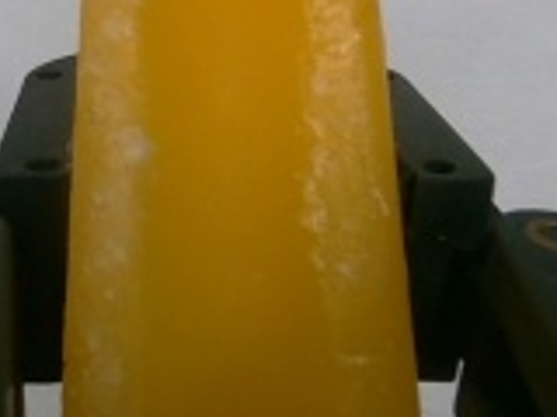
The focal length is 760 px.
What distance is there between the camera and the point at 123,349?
68 mm

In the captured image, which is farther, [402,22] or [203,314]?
[402,22]

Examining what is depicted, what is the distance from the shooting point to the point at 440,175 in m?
0.084

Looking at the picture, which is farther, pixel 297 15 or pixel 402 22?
pixel 402 22

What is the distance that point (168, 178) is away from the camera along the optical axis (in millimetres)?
71

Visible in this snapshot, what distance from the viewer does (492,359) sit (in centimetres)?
8.4

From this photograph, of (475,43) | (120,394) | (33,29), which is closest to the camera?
(120,394)

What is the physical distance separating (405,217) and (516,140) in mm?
180

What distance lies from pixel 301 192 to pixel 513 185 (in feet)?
0.626

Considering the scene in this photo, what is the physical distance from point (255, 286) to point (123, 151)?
1.8 cm

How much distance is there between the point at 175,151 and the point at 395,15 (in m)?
0.196

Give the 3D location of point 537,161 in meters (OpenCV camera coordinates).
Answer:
(0.080, -0.016, 0.253)

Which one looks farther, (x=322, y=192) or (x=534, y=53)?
(x=534, y=53)

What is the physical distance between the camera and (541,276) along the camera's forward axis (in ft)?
0.251

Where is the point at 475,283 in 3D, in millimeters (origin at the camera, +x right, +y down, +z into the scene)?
(21, 8, 87)

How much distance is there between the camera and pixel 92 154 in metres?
0.072

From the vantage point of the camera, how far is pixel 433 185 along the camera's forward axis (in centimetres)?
8.3

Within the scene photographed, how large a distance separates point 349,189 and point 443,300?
0.022m

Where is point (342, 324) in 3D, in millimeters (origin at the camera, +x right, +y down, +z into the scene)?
(5, 10, 72)

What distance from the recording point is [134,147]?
7.2 centimetres

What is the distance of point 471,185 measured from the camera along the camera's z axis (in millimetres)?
84

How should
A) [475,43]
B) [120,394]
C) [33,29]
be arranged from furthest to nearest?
[475,43] > [33,29] > [120,394]
